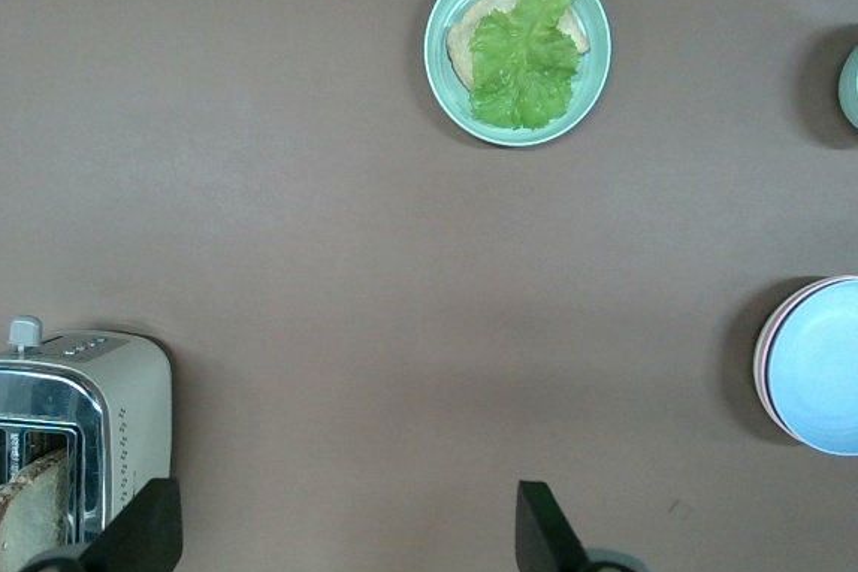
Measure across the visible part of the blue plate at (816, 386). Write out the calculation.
True span: about 16.9 cm
Opposite edges: (812, 294), (812, 445)
Span in the image = 445 - 294 = 151 px
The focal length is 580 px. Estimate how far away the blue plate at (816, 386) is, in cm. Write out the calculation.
Depth = focal length * true span / span in the image = 580 * 16.9 / 151 = 64.9 cm
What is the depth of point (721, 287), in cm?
66.2
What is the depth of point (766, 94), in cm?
63.8
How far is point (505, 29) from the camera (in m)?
0.584
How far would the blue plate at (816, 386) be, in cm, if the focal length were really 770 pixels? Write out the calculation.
Depth = focal length * true span / span in the image = 770 * 16.9 / 151 = 86.2 cm
